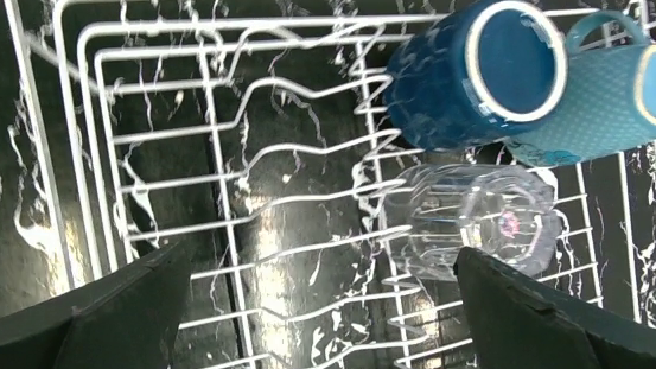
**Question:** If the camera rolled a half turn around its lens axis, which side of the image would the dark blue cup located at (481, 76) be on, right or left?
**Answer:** Left.

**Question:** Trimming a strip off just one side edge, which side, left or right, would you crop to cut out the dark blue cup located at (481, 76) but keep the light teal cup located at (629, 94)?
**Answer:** Left.

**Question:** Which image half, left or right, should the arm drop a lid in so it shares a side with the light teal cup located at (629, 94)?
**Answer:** Right.

